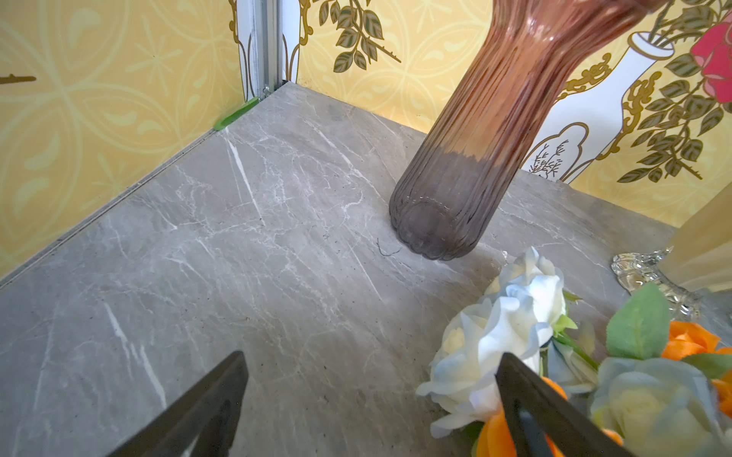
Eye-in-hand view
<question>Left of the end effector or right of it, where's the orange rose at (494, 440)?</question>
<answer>right</answer>
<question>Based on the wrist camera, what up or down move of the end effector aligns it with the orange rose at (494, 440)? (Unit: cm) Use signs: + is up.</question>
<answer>-6.2</answer>
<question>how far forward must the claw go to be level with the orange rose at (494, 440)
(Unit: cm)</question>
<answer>0.5</answer>
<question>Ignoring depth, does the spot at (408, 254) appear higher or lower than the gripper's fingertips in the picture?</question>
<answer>higher</answer>
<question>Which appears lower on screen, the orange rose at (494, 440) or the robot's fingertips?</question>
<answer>the orange rose at (494, 440)</answer>
